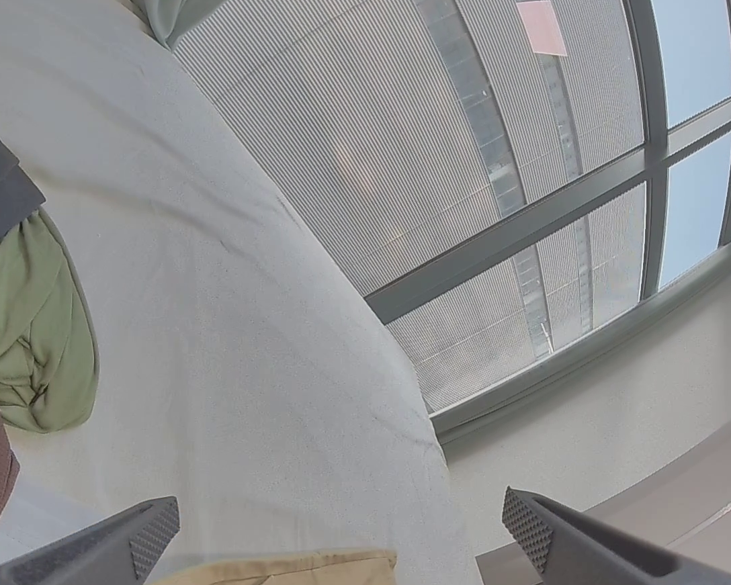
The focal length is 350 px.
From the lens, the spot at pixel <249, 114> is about 39.9 in away.
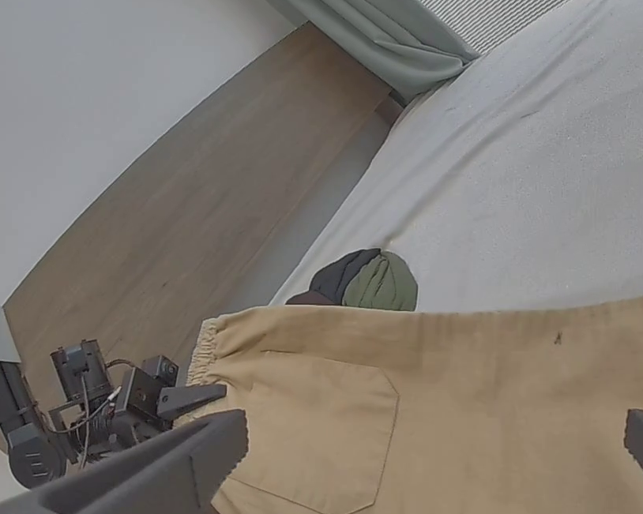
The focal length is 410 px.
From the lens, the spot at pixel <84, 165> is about 38.8 in away.
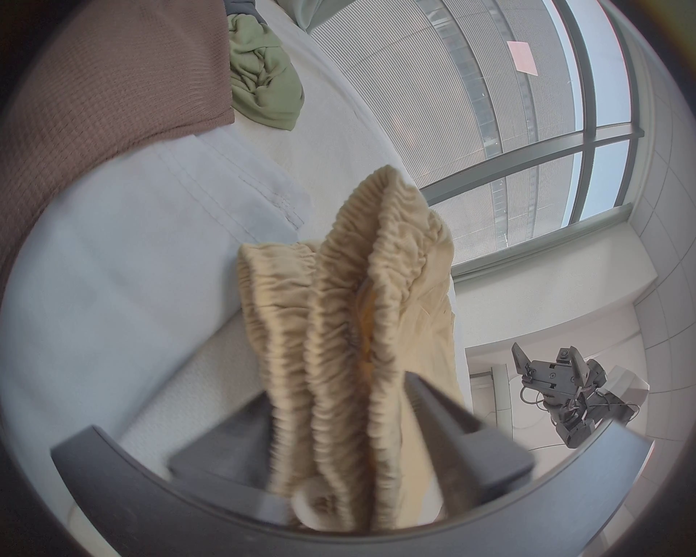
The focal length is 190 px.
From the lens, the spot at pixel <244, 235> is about 3.0 in away.
